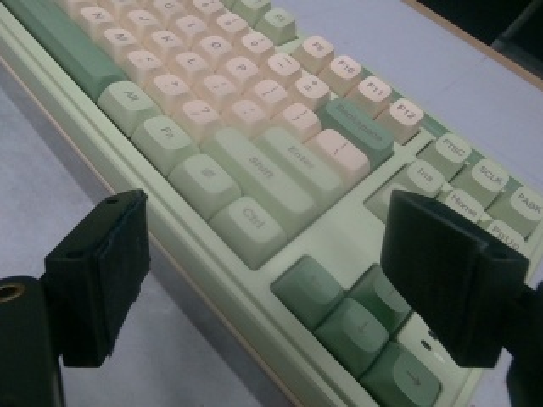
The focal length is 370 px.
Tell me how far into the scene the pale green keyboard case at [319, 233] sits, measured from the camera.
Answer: 5.5 inches
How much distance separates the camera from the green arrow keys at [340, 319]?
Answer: 4.5 inches
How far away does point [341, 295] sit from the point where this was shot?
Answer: 4.8 inches
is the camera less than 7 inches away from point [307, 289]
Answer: yes
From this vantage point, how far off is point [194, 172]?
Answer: 5.1 inches
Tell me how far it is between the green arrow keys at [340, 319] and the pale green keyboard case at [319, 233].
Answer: 1.3 inches
